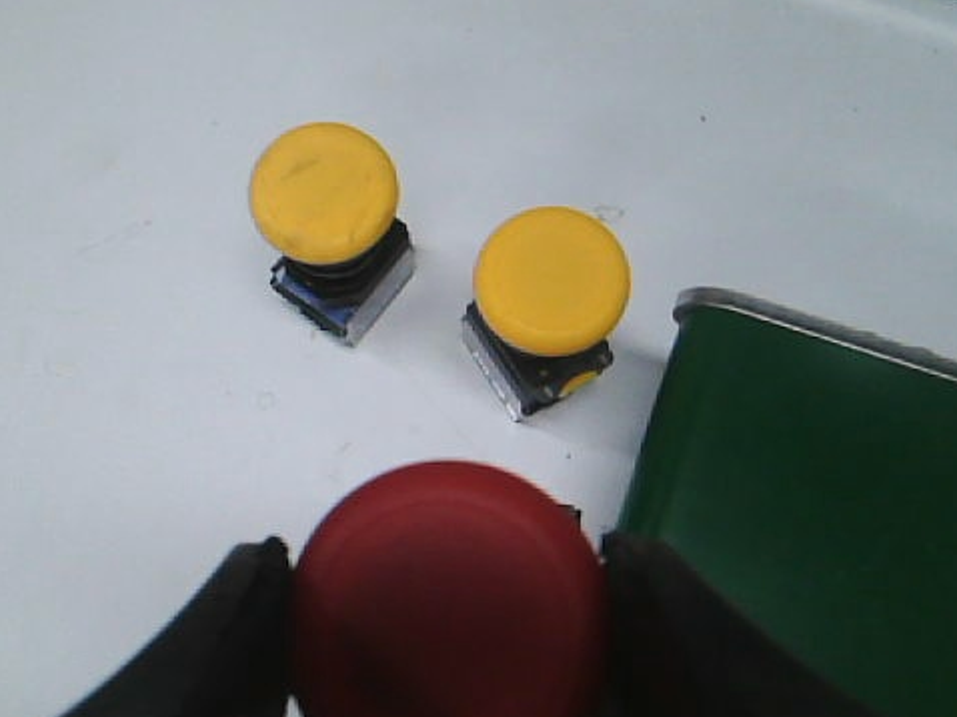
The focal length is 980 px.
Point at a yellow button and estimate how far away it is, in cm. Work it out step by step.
Pixel: (323, 185)
Opposite edges: (251, 194), (397, 194)
Size in pixels = 397 - 251 = 146 px
True size ≈ 3.7 cm
Depth = focal length * true size / size in pixels = 980 * 3.7 / 146 = 24.8 cm
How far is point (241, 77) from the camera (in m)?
0.338
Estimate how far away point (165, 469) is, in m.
0.302
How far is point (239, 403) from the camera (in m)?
0.307
